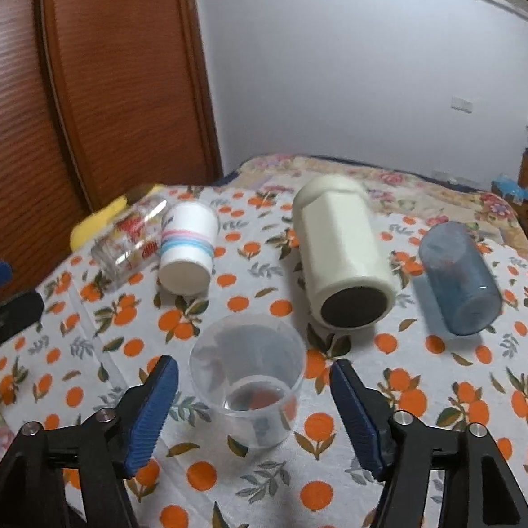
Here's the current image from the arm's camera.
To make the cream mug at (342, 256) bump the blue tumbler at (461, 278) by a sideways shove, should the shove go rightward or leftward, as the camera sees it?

rightward

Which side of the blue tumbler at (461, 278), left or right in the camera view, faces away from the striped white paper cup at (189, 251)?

right

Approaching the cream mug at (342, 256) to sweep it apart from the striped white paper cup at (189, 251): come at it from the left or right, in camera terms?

left

